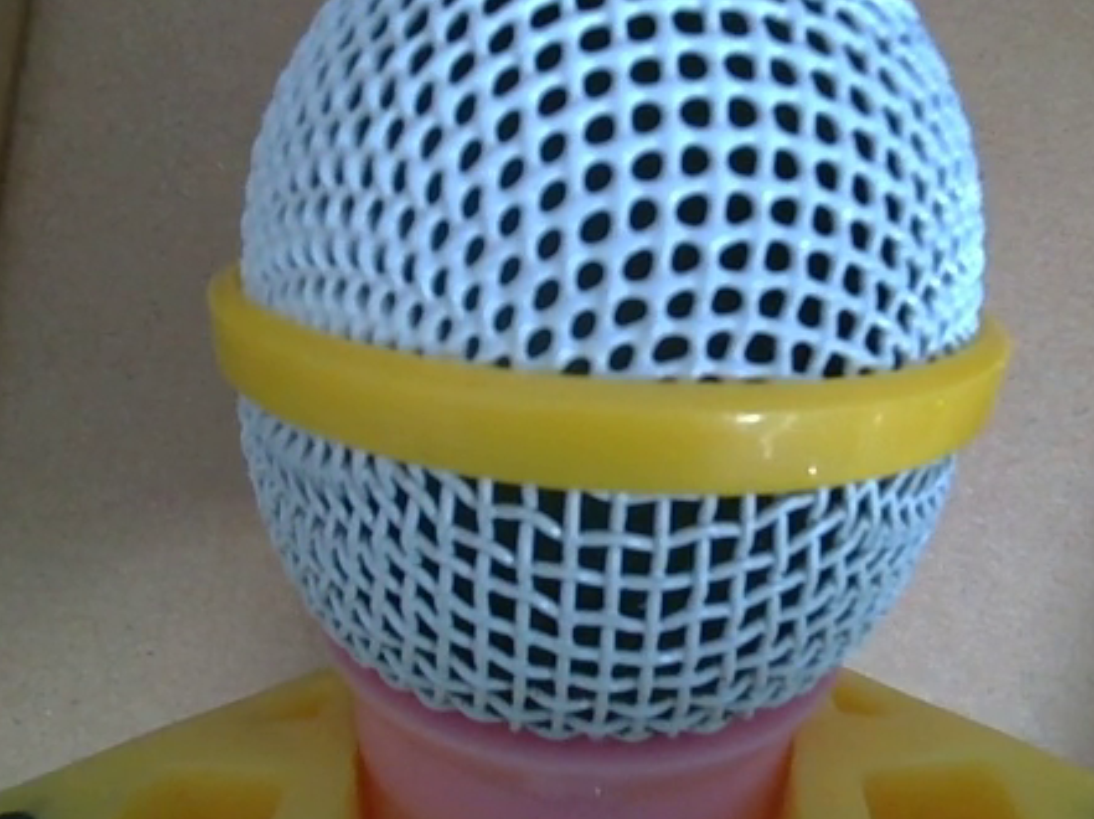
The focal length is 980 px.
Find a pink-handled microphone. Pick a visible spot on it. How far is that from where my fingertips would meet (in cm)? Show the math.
Where the fingertips would meet: pixel (564, 717), depth ≈ 9.3 cm
Pink-handled microphone: pixel (613, 356), depth ≈ 4.8 cm
Forward = object depth - fingertip depth = 4.8 - 9.3 = -4.5 cm
Right of the fingertips ≈ 0.2 cm
Down from the fingertips ≈ -3.5 cm
Total distance = √(forward² + right² + down²) = √((-4.5)² + 0.2² + (-3.5)²) = 5.7 cm
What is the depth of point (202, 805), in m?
0.070
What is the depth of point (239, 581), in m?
0.120
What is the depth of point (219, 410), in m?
0.115
